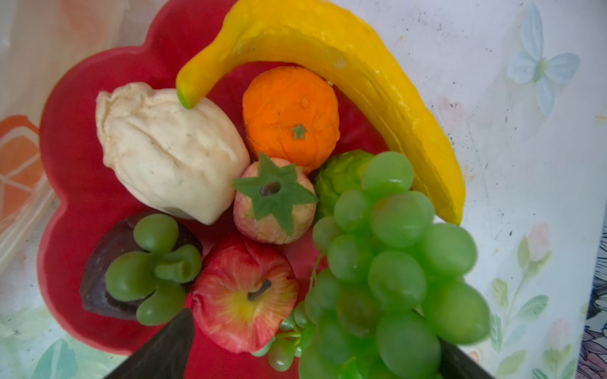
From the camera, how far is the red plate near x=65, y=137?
roughly 11.0 cm

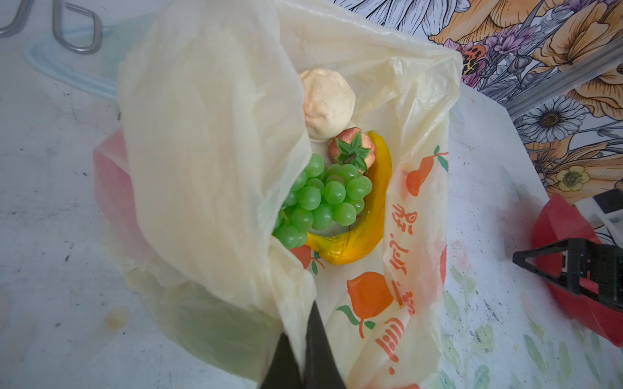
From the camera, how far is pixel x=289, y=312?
roughly 7.3 cm

